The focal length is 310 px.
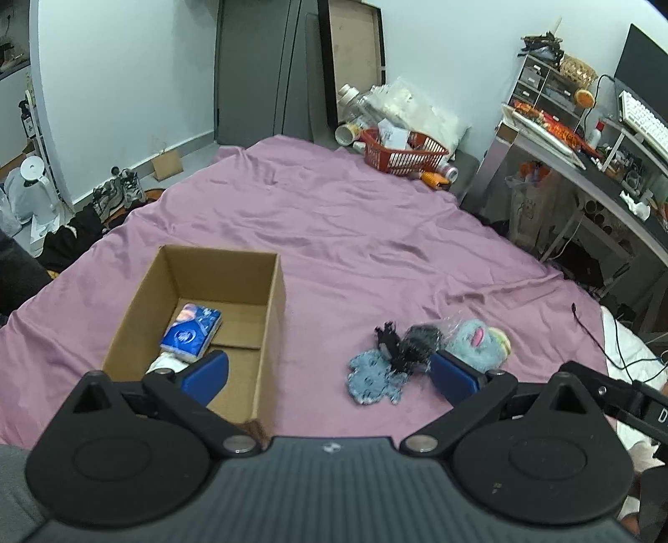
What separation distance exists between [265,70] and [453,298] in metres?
1.344

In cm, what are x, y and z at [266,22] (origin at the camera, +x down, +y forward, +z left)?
(-114.5, 102.0, 28.8)

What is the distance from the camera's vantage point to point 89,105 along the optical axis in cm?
85.3

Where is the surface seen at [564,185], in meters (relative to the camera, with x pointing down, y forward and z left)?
(-0.292, 0.745, -0.735)

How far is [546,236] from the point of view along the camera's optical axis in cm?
83.1

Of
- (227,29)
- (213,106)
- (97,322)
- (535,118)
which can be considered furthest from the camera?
(213,106)

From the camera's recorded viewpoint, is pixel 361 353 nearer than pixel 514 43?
Yes

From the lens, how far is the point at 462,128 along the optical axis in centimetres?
90.9

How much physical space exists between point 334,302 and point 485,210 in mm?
900

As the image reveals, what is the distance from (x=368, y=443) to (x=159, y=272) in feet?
1.182

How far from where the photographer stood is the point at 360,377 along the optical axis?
13.44 inches

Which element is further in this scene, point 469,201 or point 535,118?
point 469,201

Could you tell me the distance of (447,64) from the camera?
0.822 metres

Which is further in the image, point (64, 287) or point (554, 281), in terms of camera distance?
point (554, 281)

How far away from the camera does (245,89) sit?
51.86 inches

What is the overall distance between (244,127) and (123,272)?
4.378ft

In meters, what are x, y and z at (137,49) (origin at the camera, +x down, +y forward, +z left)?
(-0.993, 0.876, 0.838)

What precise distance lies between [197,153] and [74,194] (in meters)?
0.728

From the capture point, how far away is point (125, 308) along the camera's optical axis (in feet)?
1.222

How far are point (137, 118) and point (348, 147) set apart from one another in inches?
41.58

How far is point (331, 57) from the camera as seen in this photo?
0.694 metres

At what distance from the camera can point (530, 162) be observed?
787mm

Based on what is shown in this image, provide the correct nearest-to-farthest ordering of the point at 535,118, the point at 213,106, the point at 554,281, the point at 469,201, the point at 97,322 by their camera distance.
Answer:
the point at 97,322 → the point at 554,281 → the point at 535,118 → the point at 469,201 → the point at 213,106
